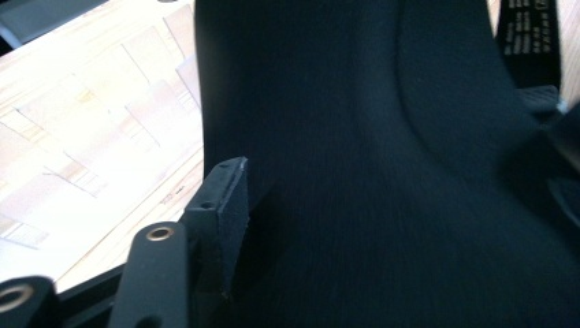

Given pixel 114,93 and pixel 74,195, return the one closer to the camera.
Pixel 74,195
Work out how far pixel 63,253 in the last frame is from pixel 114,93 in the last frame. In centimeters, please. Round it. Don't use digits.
Twelve centimetres
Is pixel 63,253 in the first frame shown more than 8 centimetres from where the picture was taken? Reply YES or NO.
YES
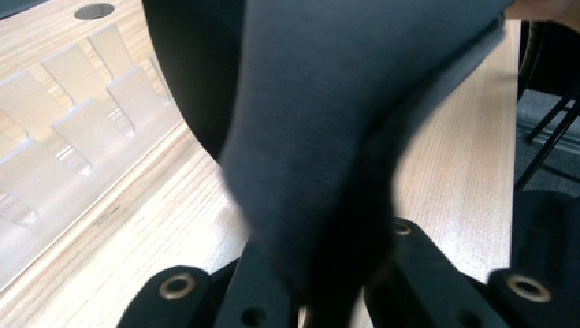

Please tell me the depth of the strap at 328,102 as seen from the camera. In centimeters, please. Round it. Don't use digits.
Six centimetres
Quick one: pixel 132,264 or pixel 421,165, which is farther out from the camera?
Pixel 421,165
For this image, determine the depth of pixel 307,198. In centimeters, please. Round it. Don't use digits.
Seven centimetres
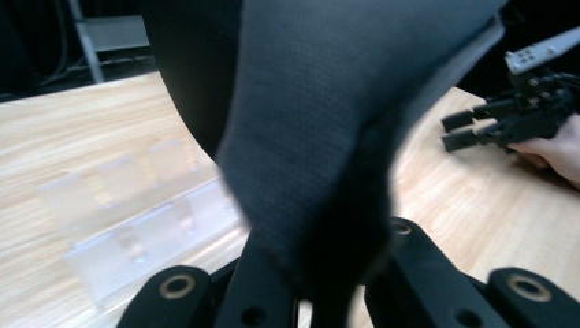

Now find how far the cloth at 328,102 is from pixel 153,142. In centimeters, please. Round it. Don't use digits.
Thirty-four centimetres
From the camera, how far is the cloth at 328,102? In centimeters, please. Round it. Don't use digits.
Six centimetres
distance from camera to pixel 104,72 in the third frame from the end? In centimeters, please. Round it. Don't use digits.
Twenty-one centimetres
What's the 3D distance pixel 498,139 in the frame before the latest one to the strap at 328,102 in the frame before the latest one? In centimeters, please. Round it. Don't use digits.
Twenty-five centimetres
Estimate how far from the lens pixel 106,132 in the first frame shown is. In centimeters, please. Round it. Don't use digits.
Seventeen centimetres
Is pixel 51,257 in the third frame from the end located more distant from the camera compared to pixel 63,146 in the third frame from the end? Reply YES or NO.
NO
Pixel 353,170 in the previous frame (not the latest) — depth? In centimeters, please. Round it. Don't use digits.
Seven centimetres
